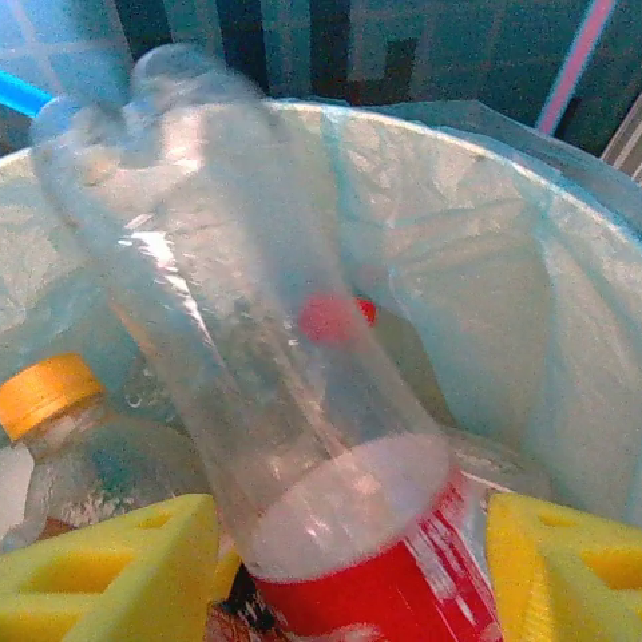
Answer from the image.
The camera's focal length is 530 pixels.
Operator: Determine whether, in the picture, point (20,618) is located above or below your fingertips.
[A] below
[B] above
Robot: [A] below
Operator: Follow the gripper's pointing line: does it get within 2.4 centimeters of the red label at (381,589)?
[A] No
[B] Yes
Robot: [A] No
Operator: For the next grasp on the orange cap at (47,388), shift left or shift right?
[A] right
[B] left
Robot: [B] left
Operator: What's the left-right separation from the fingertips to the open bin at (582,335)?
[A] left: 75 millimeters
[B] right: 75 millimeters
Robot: [B] right: 75 millimeters
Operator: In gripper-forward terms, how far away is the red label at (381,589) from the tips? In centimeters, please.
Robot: 1.3 centimeters
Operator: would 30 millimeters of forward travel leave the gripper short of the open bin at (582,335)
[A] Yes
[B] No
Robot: [A] Yes
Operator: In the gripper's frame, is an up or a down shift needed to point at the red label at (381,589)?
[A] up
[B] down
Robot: [B] down
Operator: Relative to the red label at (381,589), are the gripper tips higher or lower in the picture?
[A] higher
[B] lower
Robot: [A] higher
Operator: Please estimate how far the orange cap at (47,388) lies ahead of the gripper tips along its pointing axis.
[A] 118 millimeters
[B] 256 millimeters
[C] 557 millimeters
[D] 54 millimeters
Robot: [D] 54 millimeters
